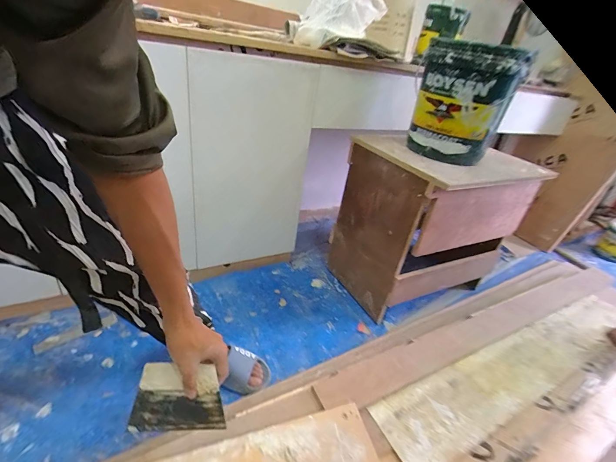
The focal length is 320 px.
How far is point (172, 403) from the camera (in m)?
0.480
